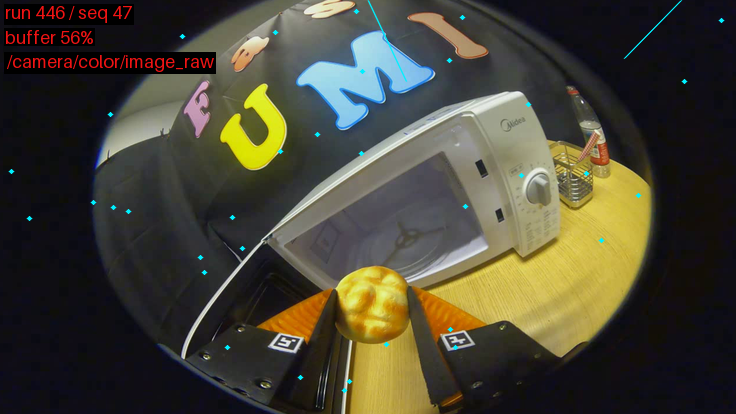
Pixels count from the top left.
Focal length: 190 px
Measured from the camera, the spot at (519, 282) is 17 centimetres away.
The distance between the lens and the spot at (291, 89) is 49 centimetres.
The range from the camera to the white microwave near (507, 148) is 14 centimetres.
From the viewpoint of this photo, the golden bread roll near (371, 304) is 12 centimetres away.
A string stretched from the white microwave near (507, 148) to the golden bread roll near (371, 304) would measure 19 centimetres.
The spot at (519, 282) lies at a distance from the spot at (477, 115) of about 24 centimetres.
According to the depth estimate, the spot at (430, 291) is 26 centimetres from the camera.
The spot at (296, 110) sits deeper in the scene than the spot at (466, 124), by 38 centimetres.
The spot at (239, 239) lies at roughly 77 centimetres from the camera.
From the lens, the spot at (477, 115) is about 13 centimetres away.
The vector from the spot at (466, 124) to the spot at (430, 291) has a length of 27 centimetres.
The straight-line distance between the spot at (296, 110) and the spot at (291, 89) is 10 centimetres.
